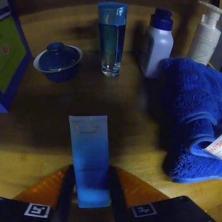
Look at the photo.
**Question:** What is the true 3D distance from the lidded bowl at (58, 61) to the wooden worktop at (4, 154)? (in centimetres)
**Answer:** 16.3 cm

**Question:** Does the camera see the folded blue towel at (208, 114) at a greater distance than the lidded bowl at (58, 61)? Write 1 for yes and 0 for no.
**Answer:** 0

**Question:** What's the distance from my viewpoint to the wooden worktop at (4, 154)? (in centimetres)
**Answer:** 14.6 cm

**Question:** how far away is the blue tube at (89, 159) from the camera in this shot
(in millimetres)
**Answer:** 127 mm

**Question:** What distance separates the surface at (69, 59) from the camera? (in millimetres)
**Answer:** 191 mm

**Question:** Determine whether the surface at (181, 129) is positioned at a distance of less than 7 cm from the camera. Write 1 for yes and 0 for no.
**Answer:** 0

